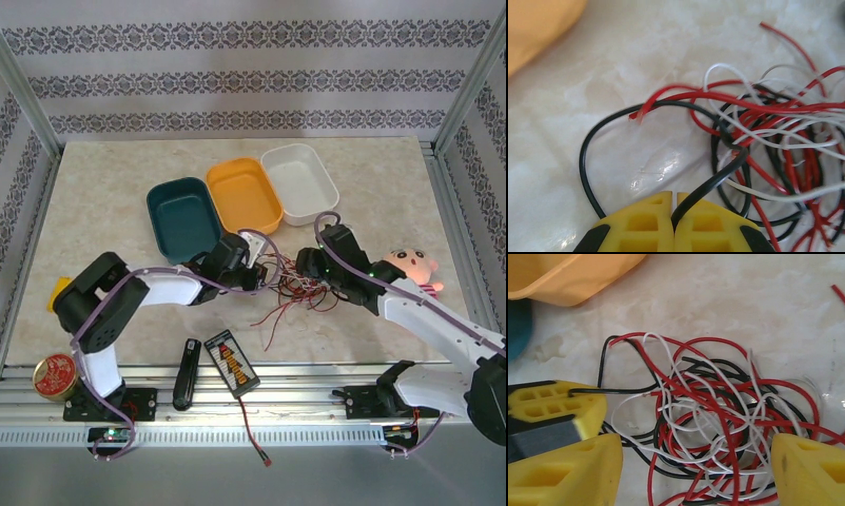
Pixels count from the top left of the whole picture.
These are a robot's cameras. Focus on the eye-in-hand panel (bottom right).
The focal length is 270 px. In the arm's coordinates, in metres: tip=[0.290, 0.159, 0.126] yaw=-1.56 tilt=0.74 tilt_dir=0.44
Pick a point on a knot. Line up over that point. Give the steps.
Knot: at (715, 404)
Going straight down, the gripper lands at: (749, 424)
Gap right in the picture ≈ -0.024 m
Gap up in the picture ≈ 0.013 m
Picture right, in the arm's axes = (cos(yaw), sin(yaw)) = (cos(-1.56), sin(-1.56)) = (0.011, -1.000)
Picture up, in the arm's axes = (-sin(yaw), cos(yaw)) = (1.000, 0.011)
Move = gap right * picture right + gap up * picture up = -0.024 * (0.011, -1.000) + 0.013 * (1.000, 0.011) = (0.013, 0.024) m
Target = tip + move = (0.290, 0.159) + (0.013, 0.024) = (0.303, 0.183) m
Length of the move = sqrt(0.013^2 + 0.024^2) = 0.027 m
Lined up before moving (within 0.02 m)? 0.027 >= 0.02, so no
